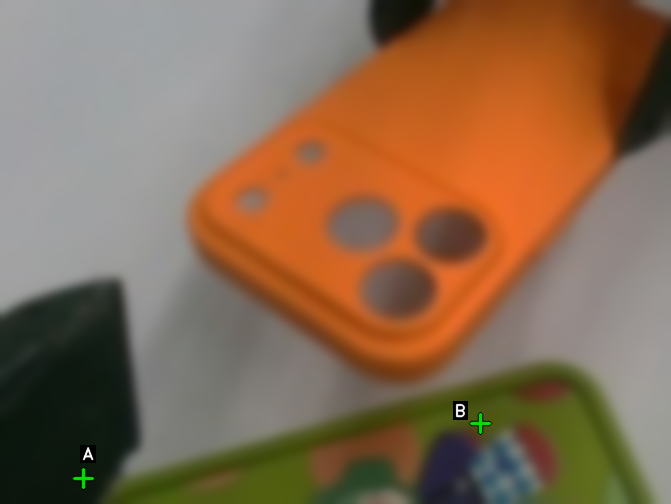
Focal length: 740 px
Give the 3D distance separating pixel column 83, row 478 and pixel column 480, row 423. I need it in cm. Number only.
13.8
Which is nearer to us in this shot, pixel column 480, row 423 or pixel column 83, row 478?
pixel column 83, row 478
